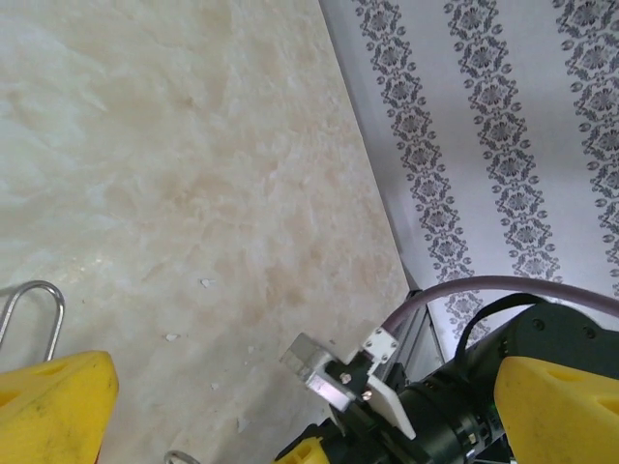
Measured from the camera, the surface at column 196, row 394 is 27.1 centimetres away.
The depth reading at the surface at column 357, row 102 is 69.5 centimetres.
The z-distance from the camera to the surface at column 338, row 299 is 46.8 centimetres.
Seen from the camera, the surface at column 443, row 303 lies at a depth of 74.6 centimetres.
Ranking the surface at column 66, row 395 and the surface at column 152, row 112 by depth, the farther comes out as the surface at column 152, row 112.
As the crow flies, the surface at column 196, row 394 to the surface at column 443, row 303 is 59.2 centimetres.
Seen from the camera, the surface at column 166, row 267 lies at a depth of 27.2 centimetres.
